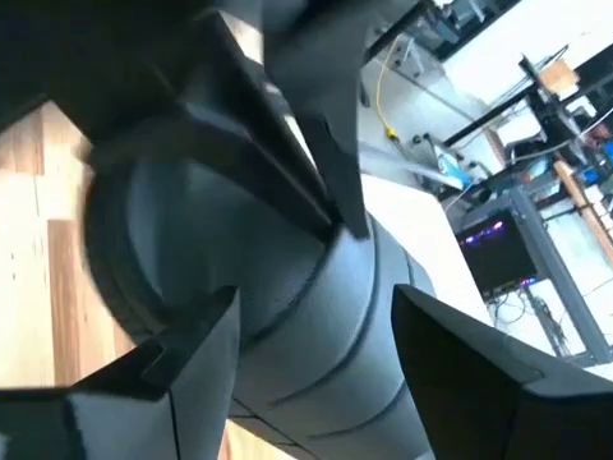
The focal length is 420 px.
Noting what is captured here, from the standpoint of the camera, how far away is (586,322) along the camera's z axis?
2.700 meters

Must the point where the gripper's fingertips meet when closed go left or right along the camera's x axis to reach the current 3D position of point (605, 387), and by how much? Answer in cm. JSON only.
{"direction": "right", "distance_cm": 3.7}

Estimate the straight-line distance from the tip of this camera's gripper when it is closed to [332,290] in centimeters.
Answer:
2.1

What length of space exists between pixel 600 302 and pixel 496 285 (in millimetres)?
701

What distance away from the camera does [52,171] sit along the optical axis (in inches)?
13.48

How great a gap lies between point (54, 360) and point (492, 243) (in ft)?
9.563

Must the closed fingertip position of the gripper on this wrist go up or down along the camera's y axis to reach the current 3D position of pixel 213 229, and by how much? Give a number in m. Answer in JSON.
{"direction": "up", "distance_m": 0.019}

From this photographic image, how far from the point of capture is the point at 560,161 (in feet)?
9.443

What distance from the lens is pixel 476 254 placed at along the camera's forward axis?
288.2 cm

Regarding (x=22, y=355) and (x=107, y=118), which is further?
(x=22, y=355)

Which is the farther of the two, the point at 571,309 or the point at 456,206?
the point at 456,206

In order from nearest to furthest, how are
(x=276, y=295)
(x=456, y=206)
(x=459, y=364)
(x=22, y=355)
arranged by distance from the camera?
1. (x=459, y=364)
2. (x=276, y=295)
3. (x=22, y=355)
4. (x=456, y=206)

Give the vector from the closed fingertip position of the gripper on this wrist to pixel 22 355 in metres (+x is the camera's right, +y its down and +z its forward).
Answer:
(-0.198, 0.068, 0.159)

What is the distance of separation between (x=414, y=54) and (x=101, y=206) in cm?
478.4

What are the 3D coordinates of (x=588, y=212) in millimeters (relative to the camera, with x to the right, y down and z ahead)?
(1814, -111, 2759)

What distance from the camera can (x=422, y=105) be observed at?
13.057 feet

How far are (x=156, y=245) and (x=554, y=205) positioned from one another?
348.9cm

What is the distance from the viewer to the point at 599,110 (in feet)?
8.940

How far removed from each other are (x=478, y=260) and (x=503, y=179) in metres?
0.775

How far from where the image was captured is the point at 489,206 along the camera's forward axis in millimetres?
2993

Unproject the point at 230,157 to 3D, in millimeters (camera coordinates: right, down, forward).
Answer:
(-20, -19, 108)

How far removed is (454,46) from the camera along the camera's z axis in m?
4.605

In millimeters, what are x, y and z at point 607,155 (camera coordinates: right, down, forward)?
(2192, -547, 3127)

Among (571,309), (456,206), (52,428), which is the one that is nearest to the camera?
(52,428)

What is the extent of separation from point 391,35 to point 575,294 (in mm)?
2173

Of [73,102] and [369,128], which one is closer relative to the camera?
[73,102]

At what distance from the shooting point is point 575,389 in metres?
0.059
